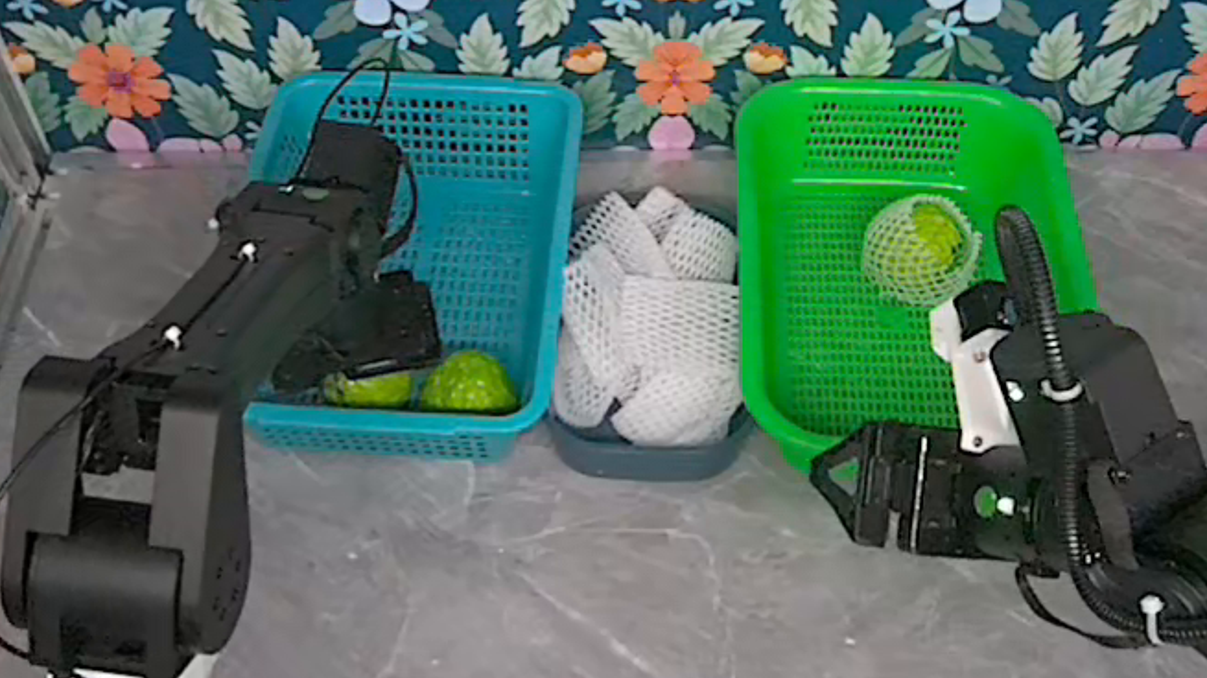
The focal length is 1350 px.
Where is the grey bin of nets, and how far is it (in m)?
(585, 454), 1.011 m
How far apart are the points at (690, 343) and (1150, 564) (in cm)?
48.2
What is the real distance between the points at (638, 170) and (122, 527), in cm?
70.7
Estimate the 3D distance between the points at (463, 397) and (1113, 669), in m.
0.494
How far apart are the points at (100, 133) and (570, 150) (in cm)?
46.2
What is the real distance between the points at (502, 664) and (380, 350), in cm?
23.3
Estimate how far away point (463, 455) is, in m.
1.006
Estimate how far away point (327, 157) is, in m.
0.861
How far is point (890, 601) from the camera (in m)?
0.961
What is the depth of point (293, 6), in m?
1.134
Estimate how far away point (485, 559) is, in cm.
97.6
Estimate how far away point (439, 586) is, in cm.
96.5
